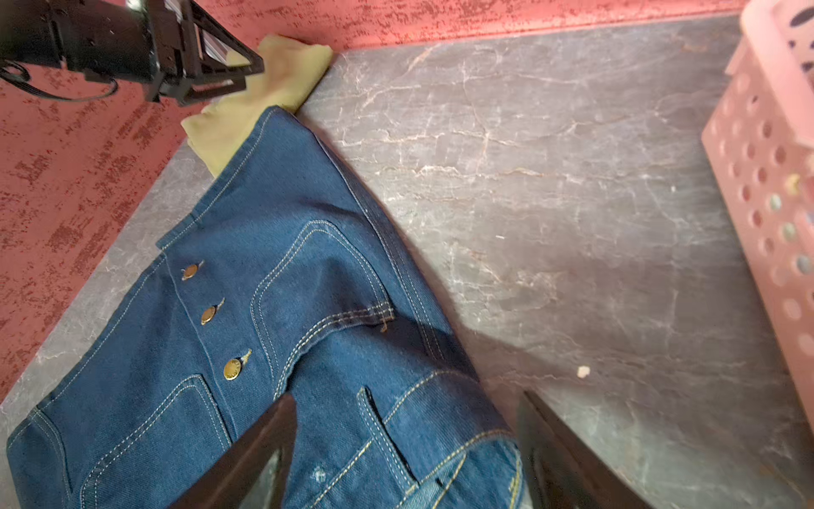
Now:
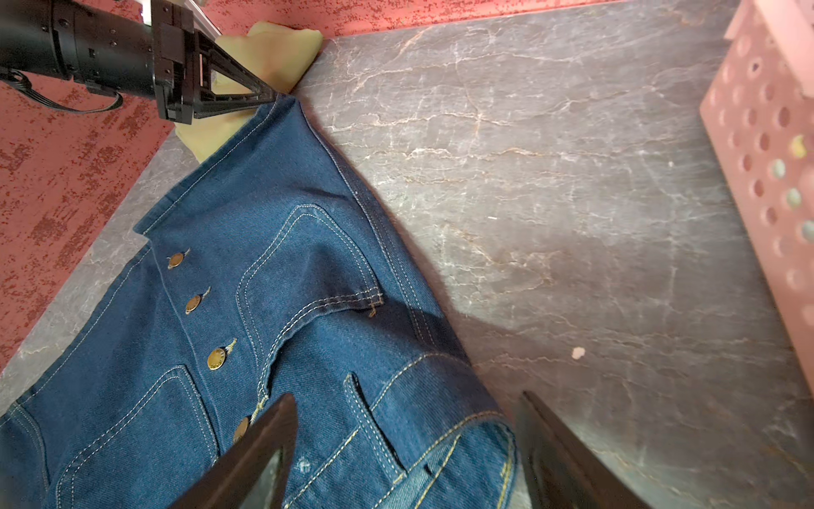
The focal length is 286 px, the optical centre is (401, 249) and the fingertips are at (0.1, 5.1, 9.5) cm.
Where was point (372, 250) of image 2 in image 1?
[383, 267]
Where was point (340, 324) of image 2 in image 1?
[354, 339]
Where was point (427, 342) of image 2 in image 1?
[438, 358]
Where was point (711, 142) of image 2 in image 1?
[712, 169]
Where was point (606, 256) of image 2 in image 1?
[610, 278]
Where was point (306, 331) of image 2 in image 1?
[320, 346]
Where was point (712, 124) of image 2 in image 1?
[713, 152]
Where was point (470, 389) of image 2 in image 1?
[480, 407]
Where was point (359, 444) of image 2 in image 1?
[372, 455]
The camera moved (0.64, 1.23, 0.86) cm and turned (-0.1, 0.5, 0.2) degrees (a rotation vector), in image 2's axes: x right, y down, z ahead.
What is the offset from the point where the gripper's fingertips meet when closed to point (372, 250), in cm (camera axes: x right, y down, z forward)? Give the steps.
Same point in image 1: (383, 267)
Lens distortion: small, but non-square pixels can throw off triangulation
Depth ≈ 22.7 cm
Right of the camera = (x - centre x) · depth / focal length = (372 - 401) · 22.7 / 286 = -2.3 cm
Down from the camera = (y - centre y) · depth / focal length = (250 - 249) · 22.7 / 286 = 0.1 cm
From the fingertips = (right, down, depth) - fingertips = (-2.3, 0.1, 22.7) - (0.1, 5.1, 9.5) = (-2.4, -5.0, 13.2) cm
Is that point where the fingertips would close? no
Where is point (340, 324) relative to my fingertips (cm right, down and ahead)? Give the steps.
Same point in image 1: (354, 339)
Lens distortion: small, but non-square pixels can throw off triangulation
Depth ≈ 19.3 cm
Right of the camera ≈ -4.1 cm
Down from the camera ≈ 4.7 cm
From the fingertips = (right, down, depth) - fingertips = (-4.1, 4.7, 19.3) - (0.1, 5.1, 9.5) = (-4.2, -0.4, 9.8) cm
Is that point where the fingertips would close? no
